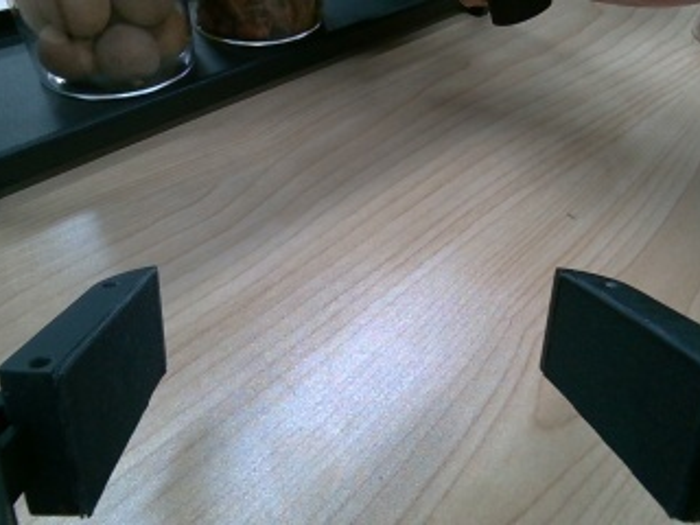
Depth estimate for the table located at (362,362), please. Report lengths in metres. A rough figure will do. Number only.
0.16
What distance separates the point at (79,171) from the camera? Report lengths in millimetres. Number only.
208
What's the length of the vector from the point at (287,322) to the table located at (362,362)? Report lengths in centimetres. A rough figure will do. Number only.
3
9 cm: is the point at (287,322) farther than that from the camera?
Yes.
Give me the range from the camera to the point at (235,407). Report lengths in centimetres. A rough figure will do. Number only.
14
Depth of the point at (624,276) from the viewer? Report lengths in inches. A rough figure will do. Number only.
8
